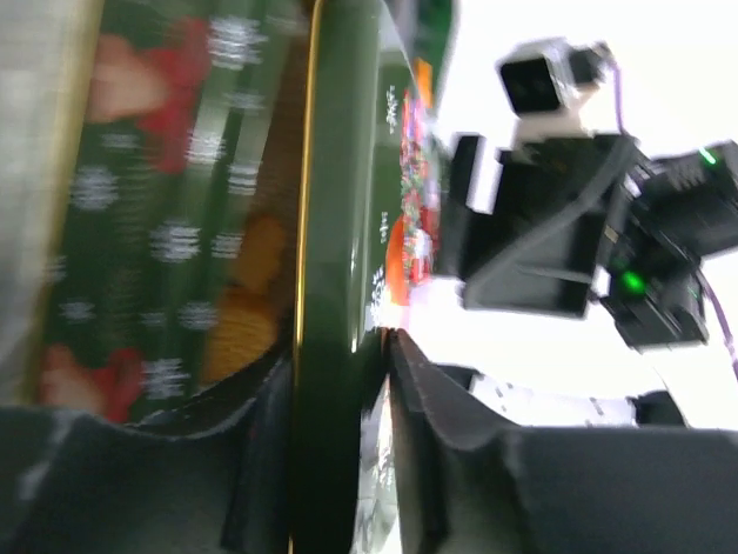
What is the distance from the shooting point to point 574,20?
2.445 ft

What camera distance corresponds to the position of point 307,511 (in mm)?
106

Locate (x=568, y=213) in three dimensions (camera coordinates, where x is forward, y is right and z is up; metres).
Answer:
(0.235, 0.102, 0.033)

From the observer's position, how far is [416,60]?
39.1cm

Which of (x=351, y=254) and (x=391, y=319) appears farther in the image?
(x=391, y=319)

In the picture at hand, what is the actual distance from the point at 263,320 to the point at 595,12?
2.722 feet

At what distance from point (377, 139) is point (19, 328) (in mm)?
109

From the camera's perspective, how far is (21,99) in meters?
0.108

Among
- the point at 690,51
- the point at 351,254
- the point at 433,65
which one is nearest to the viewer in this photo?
the point at 351,254

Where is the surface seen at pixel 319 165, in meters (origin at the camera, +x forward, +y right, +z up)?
(0.105, -0.011, 0.025)

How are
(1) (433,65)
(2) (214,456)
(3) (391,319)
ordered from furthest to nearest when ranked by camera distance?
(1) (433,65) > (3) (391,319) > (2) (214,456)

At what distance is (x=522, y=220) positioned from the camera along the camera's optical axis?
0.293 m

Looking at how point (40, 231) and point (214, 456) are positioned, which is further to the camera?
point (40, 231)

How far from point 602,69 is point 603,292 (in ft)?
0.549

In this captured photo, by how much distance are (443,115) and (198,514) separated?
58.9cm

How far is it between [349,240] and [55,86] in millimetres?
84

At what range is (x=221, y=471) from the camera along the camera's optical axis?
67mm

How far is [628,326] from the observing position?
347mm

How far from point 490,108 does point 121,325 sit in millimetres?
816

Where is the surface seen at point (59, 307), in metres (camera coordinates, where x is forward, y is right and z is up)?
(0.112, -0.076, -0.008)

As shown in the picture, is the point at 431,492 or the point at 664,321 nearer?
the point at 431,492

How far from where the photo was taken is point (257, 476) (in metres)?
0.087

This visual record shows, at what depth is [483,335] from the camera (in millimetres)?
929
